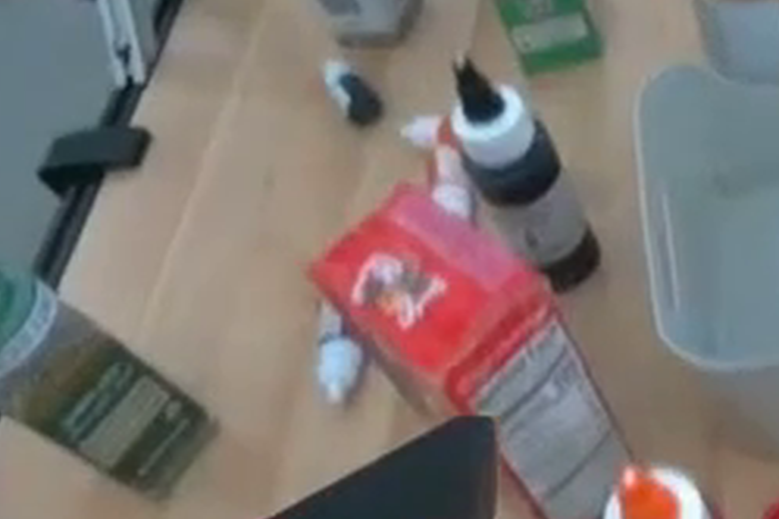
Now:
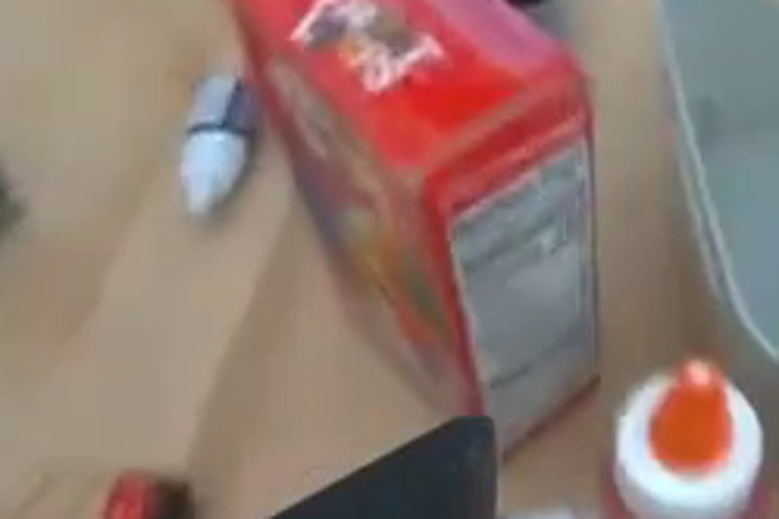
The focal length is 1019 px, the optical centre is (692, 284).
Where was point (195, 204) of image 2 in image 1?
[332, 396]
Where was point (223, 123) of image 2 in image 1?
[342, 331]
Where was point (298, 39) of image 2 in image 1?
[356, 299]
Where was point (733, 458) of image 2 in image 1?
out of view
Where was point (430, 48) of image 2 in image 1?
[437, 287]
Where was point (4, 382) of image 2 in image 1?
out of view
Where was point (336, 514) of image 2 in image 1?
on the gripper
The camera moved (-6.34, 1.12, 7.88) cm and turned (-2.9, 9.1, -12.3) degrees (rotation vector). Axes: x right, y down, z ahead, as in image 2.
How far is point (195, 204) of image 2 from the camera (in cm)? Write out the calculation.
Same point in image 1: (332, 396)
Lens distortion: small
Without the rotation = (332, 396) rotated by (2.9, -9.1, 12.3) degrees = (128, 248)
Shift in x = 128 - 195 = -67 px
Pixels from centre = 128 - 692 = -564 px
Depth = (focal length × move right - pixels from centre × move ahead) / shift = (1019 × (-6.34) - (-564) × 7.88) / (-67) = (-6460.46 - (-4444.32)) / (-67) = -2016.14 / (-67) = 30.1 cm
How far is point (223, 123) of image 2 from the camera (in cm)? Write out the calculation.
Same point in image 1: (342, 331)
Lens distortion: small
Without the rotation = (342, 331) rotated by (2.9, -9.1, 12.3) degrees = (153, 182)
Shift in x = 153 - 223 = -70 px
Pixels from centre = 153 - 692 = -539 px
Depth = (focal length × move right - pixels from centre × move ahead) / shift = (1019 × (-6.34) - (-539) × 7.88) / (-70) = (-6460.46 - (-4247.32)) / (-70) = -2213.14 / (-70) = 31.6 cm
